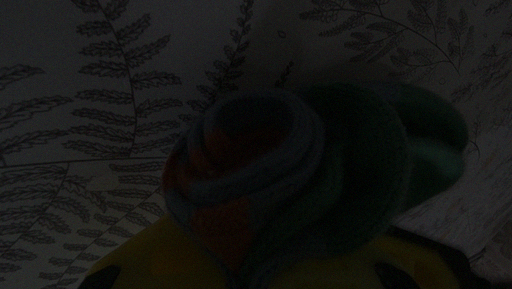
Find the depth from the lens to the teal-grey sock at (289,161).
6.6 centimeters.
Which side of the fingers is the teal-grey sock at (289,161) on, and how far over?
Right by 0.8 centimeters.
